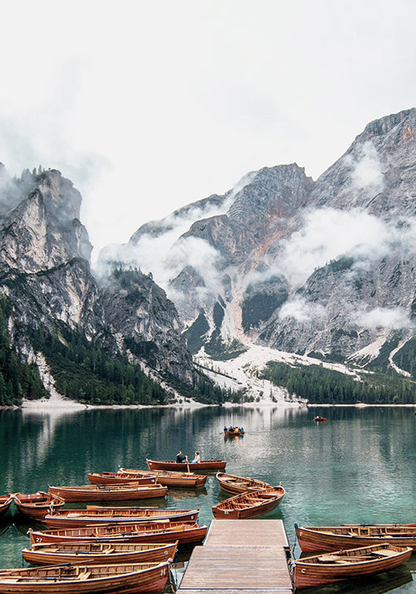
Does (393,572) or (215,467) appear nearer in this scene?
(393,572)

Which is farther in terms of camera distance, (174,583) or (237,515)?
(237,515)

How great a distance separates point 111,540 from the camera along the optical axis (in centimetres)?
3929

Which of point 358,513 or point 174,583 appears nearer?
point 174,583

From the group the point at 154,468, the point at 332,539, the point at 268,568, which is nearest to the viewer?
the point at 268,568

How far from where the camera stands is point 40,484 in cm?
6961

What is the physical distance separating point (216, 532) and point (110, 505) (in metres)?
22.4

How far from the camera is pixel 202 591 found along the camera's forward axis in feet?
97.0

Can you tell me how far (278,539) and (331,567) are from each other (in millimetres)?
6996

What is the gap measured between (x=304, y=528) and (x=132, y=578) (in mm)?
13424

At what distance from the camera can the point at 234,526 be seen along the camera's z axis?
4420 centimetres

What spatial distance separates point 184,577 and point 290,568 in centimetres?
705

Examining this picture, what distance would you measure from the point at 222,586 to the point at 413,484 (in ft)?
158

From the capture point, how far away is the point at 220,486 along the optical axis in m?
68.0

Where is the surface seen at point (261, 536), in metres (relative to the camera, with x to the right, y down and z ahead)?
(3.78, 16.84, 40.63)

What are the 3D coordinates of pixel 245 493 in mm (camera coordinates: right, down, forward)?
(3628, 19065, 55728)

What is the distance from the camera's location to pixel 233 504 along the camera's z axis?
171ft

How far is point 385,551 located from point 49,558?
68.4ft

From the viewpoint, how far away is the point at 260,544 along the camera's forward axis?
38.3 meters

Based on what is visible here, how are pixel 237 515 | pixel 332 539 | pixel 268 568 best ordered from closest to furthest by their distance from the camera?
1. pixel 268 568
2. pixel 332 539
3. pixel 237 515

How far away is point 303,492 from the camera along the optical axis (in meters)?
67.0

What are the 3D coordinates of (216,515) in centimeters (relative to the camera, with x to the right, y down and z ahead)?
(77, 1833, 4857)

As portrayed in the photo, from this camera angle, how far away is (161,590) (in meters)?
34.1
